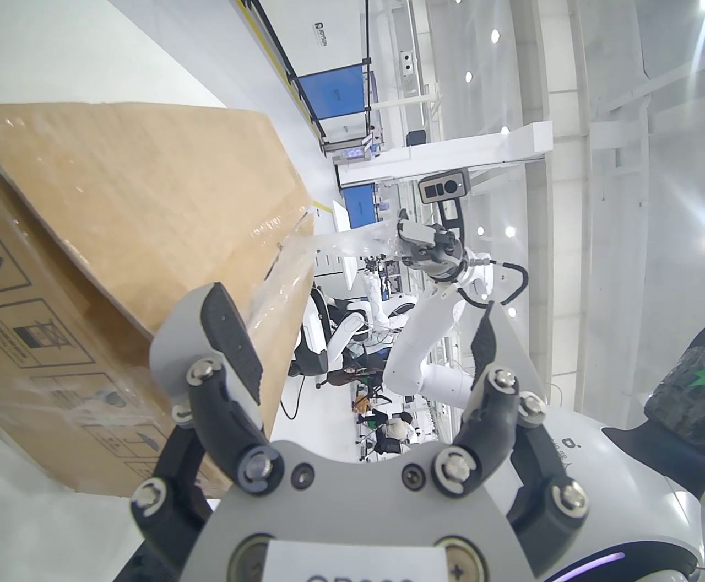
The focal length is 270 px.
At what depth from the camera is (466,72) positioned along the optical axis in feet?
18.494

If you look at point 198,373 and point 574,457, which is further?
point 574,457

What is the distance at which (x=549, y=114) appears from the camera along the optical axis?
505.0 cm

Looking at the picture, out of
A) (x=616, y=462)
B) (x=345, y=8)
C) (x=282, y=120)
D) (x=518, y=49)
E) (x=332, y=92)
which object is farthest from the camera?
(x=518, y=49)

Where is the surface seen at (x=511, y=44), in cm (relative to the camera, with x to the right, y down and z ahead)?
(307.7, -501.7, 492.5)

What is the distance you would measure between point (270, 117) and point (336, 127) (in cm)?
296.6

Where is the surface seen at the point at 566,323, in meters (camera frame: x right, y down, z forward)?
(4.729, 0.734, 5.877)

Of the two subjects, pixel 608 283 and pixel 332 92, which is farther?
pixel 608 283

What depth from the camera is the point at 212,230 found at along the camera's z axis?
0.151 metres

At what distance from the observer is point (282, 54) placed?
117.86 inches

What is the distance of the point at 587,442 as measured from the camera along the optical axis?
375 millimetres

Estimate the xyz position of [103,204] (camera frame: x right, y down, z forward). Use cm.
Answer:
(-9.5, -3.2, 9.2)

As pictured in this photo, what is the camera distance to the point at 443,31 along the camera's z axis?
211.61 inches

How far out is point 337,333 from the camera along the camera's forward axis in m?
2.155

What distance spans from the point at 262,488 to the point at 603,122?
7436mm

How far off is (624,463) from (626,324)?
6.558 metres

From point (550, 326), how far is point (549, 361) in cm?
90.2

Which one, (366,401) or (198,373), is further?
(366,401)

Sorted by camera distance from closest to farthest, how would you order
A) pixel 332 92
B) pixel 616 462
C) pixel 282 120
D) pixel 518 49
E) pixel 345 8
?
pixel 616 462
pixel 345 8
pixel 282 120
pixel 332 92
pixel 518 49

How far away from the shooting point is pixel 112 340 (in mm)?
89

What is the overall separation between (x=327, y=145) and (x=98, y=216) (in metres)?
6.453

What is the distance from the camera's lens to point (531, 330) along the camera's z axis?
21.224 feet

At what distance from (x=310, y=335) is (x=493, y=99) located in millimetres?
6558
